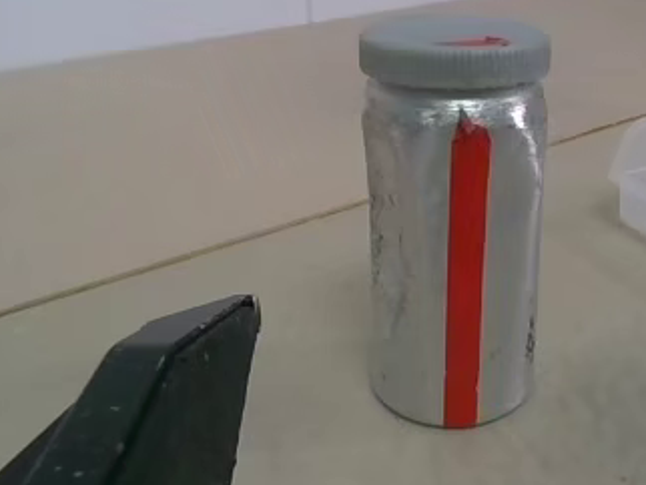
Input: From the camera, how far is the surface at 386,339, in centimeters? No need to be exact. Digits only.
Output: 22
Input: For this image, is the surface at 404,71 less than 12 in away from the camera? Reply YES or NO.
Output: YES.
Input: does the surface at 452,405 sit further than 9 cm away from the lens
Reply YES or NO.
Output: YES.
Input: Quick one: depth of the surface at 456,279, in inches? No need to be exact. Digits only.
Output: 8
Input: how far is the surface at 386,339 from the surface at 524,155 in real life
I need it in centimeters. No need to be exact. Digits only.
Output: 6
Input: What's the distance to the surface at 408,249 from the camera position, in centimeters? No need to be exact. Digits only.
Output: 20
